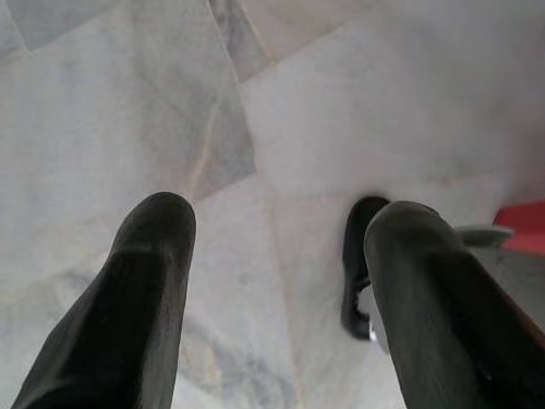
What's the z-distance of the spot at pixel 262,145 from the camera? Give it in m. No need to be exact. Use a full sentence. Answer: The camera sees the spot at pixel 262,145 at a depth of 0.65 metres.
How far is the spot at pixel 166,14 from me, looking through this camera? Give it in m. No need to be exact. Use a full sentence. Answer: The camera sees the spot at pixel 166,14 at a depth of 0.67 metres.
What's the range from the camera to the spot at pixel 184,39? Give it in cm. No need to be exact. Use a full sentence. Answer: The spot at pixel 184,39 appears at a camera distance of 66 centimetres.
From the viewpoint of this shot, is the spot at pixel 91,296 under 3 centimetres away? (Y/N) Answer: N.
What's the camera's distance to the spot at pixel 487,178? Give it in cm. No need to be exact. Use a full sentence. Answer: Measured from the camera, the spot at pixel 487,178 is 64 centimetres away.
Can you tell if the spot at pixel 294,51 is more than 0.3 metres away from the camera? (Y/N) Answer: Y.
